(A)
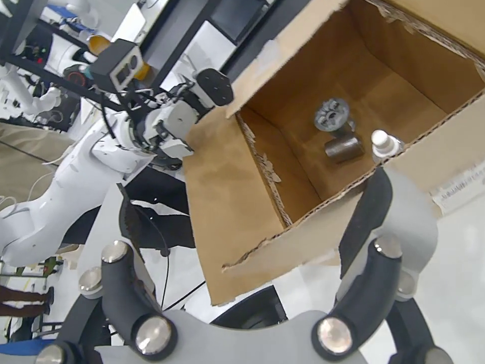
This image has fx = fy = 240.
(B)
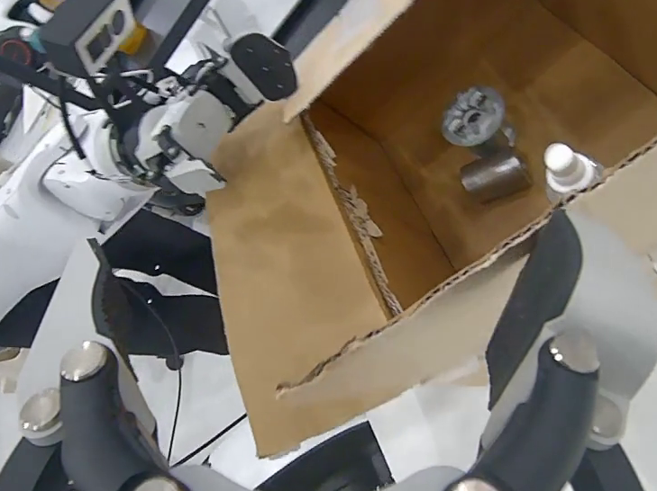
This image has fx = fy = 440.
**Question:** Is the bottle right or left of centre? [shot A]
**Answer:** right

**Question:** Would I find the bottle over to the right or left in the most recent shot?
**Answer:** right

